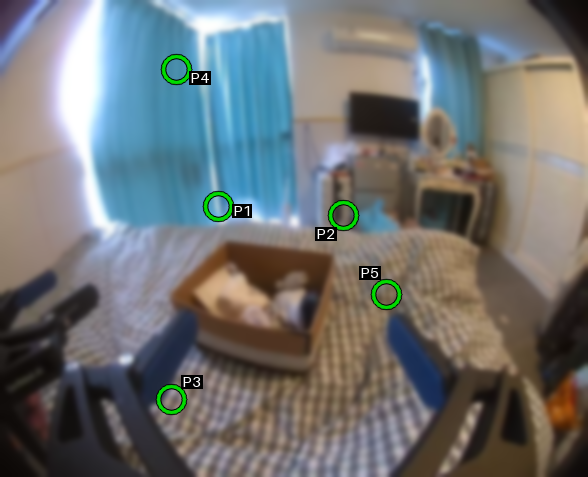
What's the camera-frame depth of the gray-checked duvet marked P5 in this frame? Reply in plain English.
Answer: The gray-checked duvet marked P5 lies at roughly 0.40 metres from the camera.
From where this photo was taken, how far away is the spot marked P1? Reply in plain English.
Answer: From where the picture was taken, the spot marked P1 is about 2.45 metres away.
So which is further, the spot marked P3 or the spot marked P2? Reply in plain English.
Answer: Seen from the camera, of the spot marked P3 and the spot marked P2 the further one is the spot marked P2.
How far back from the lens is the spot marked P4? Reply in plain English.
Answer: The photo places the spot marked P4 at a depth of 1.35 metres.
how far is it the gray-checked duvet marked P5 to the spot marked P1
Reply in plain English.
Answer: The straight-line distance between the gray-checked duvet marked P5 and the spot marked P1 is 2.36 metres.
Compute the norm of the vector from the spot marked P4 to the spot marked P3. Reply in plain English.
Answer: The estimated distance from the spot marked P3 to the spot marked P4 is 2.29 metres.
